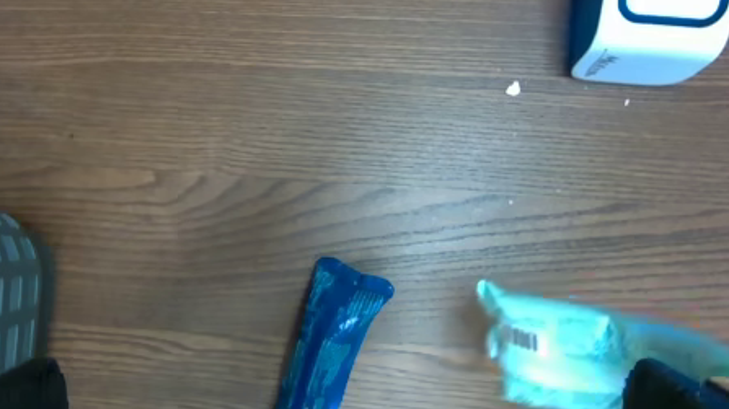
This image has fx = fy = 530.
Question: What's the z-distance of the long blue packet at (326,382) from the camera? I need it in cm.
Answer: 37.8 cm

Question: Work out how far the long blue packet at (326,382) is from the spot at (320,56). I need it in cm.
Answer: 24.8 cm

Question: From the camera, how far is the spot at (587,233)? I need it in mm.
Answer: 417 mm

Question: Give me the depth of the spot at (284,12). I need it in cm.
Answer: 42.0 cm

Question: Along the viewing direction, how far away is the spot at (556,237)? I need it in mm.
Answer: 416 mm

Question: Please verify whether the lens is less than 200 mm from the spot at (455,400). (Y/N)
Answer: N

